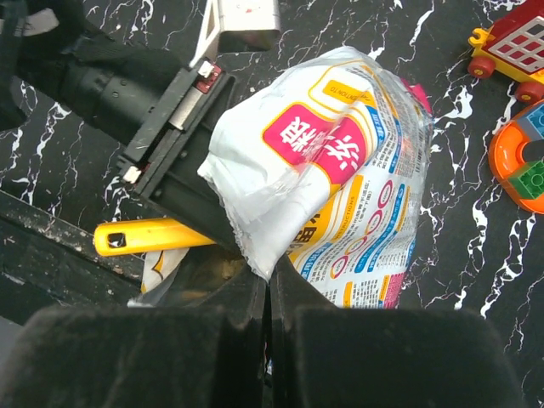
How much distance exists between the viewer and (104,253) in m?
0.226

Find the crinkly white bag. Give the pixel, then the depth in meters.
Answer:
(340, 170), 0.134 meters

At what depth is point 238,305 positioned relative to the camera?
8.1 centimetres

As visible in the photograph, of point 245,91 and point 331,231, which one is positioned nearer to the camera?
point 331,231

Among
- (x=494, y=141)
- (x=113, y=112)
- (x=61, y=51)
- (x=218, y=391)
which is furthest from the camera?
(x=494, y=141)

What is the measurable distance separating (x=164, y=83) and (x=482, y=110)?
15.05 inches

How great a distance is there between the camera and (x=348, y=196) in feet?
0.491

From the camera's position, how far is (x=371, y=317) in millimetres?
33

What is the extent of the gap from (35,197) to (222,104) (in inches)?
14.02

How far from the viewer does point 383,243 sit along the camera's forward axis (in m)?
0.180

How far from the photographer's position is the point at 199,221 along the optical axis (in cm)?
22.3

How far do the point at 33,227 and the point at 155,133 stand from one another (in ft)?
1.148

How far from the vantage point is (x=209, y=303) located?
8.1cm

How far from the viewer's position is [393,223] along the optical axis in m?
0.175

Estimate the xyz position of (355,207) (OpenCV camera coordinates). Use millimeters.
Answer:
(38, 0, 154)

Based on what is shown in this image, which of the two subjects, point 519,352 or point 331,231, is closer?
point 331,231

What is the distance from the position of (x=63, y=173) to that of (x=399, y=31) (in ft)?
1.517

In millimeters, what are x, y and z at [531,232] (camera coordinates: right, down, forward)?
(323, 31, 410)
